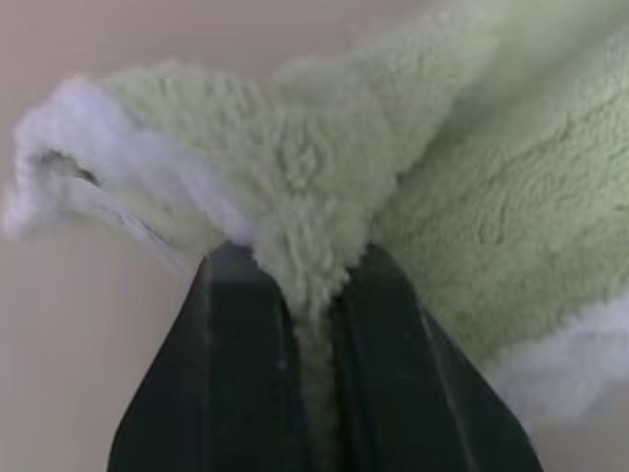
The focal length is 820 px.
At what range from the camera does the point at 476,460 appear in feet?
0.220

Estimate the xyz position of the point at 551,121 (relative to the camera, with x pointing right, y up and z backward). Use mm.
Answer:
(29, 14, -104)

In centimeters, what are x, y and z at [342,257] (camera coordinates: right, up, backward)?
(0.2, -0.2, -7.6)

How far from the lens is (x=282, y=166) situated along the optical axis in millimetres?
77

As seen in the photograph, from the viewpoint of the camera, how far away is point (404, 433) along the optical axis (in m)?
0.067

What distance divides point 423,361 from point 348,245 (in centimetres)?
1.3

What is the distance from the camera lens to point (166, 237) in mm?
89

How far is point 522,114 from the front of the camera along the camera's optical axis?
0.104 metres

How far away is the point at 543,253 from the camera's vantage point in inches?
3.98

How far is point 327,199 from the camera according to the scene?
7.8 centimetres

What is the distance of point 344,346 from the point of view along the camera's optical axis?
0.234 feet

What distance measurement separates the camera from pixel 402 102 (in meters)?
0.100

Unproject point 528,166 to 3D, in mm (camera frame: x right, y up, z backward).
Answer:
(26, 9, -103)
